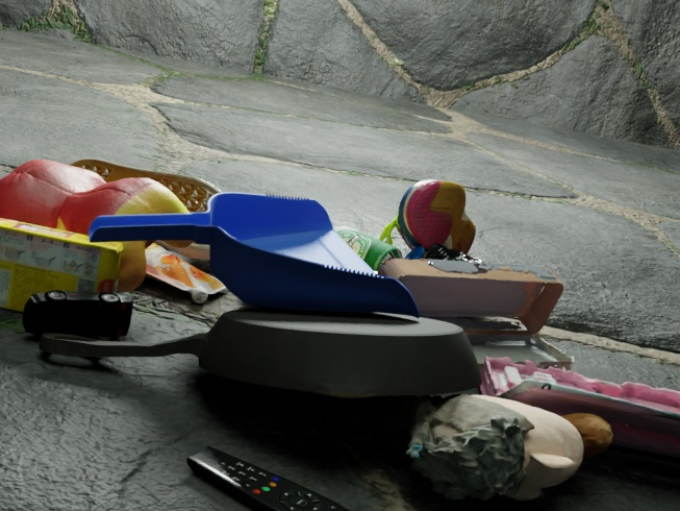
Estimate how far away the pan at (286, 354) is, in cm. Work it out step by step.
Edges: (38, 340), (478, 363)
Physical size parallel to the image plane ≈ 35.8 cm
Size in pixels = √((478 - 38)² + (363 - 340)²) = 441 px
Focal length ≈ 960 px
Depth = focal length × physical size / size in pixels = 960 × 35.8 / 441 = 77.9 cm
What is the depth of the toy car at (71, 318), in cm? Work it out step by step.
Edges: (21, 314), (131, 317)
Physical size parallel to the image plane ≈ 9.3 cm
Size in pixels = √((131 - 21)² + (317 - 314)²) = 110 px
Depth = focal length × physical size / size in pixels = 960 × 9.3 / 110 = 81.2 cm
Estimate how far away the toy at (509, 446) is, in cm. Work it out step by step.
Edges: (410, 436), (609, 445)
Physical size parallel to the image plane ≈ 14.6 cm
Size in pixels = √((609 - 410)² + (445 - 436)²) = 199 px
Depth = focal length × physical size / size in pixels = 960 × 14.6 / 199 = 70.4 cm
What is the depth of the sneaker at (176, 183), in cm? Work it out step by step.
Edges: (72, 163), (207, 262)
Physical size parallel to the image plane ≈ 18.6 cm
Size in pixels = √((207 - 72)² + (262 - 163)²) = 167 px
Depth = focal length × physical size / size in pixels = 960 × 18.6 / 167 = 106.9 cm
